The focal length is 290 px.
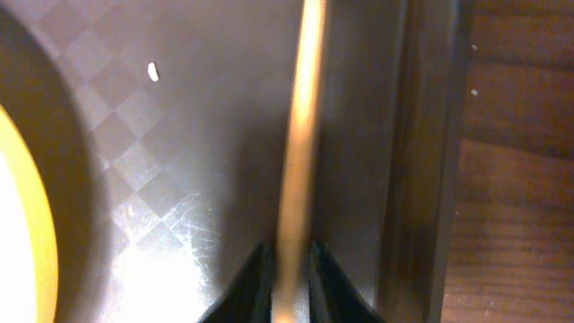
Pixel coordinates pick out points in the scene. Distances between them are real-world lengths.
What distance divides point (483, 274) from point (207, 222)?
100 mm

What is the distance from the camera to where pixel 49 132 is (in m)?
0.097

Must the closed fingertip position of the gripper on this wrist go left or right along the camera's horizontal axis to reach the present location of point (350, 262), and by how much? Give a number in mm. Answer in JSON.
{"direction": "right", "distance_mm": 23}

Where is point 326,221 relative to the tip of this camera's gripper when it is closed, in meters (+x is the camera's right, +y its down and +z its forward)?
(0.015, -0.014, 0.004)

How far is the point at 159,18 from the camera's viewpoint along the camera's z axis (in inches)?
3.72

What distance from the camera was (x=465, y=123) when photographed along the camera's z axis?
0.100m

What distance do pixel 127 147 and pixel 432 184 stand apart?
0.339ft

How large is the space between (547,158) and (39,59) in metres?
0.177

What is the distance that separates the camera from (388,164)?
9.8 cm

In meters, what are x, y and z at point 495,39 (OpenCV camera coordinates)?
(0.073, -0.041, 0.099)

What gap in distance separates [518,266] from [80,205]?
6.15 inches

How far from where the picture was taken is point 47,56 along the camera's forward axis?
95 mm

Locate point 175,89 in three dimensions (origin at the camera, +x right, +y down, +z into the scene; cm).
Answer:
(-3.6, -2.3, 9.6)

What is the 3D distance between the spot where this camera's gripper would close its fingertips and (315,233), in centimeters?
1.5

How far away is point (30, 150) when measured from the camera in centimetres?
9.7

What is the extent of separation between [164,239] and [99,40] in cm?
6.9

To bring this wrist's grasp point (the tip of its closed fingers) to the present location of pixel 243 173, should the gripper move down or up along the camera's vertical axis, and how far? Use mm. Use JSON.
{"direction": "up", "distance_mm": 30}

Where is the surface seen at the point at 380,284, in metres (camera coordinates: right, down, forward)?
(0.033, 0.043, 0.100)

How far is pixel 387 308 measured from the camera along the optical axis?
0.328 feet

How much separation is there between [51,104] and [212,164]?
0.188 ft

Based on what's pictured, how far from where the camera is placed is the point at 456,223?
10.3 cm

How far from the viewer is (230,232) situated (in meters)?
0.099
